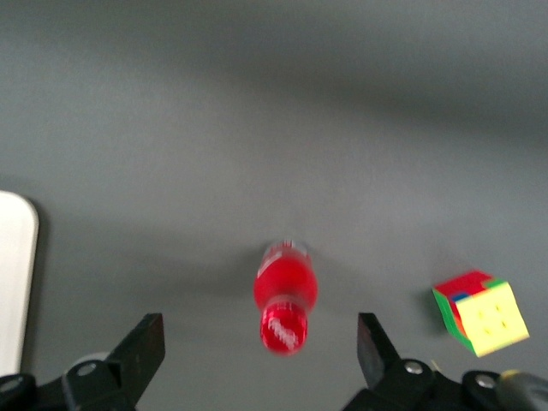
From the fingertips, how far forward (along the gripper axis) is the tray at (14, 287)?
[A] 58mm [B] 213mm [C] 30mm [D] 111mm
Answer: B
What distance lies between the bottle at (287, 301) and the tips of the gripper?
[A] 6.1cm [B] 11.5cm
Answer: A
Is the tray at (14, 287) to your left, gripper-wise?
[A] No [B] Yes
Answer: B
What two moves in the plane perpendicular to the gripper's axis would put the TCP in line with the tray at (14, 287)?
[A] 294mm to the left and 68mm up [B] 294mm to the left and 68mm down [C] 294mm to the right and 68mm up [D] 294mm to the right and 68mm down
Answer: B
